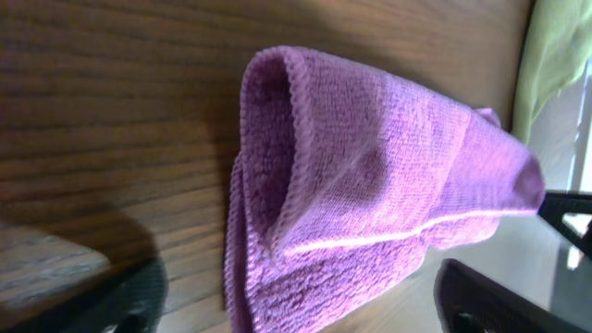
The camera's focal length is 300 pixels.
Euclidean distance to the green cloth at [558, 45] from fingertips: 41 cm
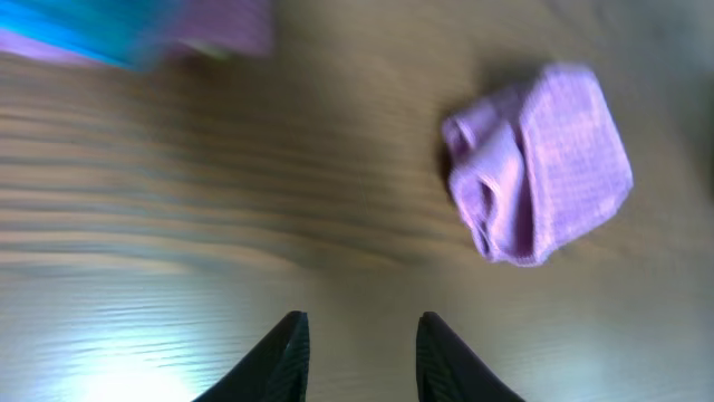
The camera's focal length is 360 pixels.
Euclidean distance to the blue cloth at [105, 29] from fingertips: 15 cm
